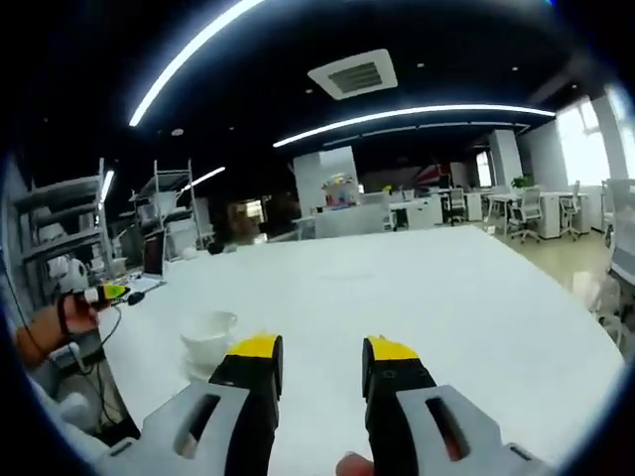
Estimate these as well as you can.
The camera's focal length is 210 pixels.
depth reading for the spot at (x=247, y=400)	0.05 m
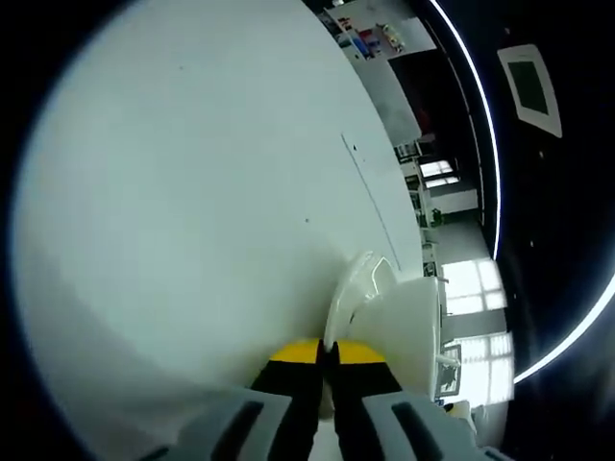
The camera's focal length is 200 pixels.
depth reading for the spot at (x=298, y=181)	0.15 m
